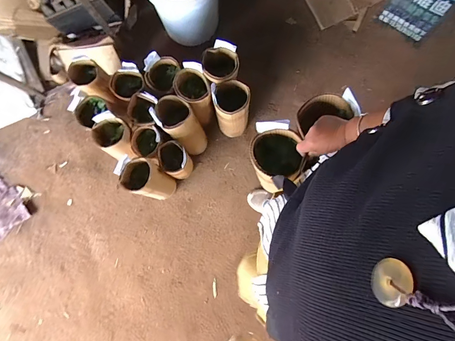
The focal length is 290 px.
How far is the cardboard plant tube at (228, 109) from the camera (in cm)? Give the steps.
Opposite edges: (231, 80), (231, 138)
Real size ≈ 23.4 cm
Apparent size = 138 - 80 = 58 px
Depth = focal length · real size / apparent size = 290 · 23.4 / 58 = 117.0 cm
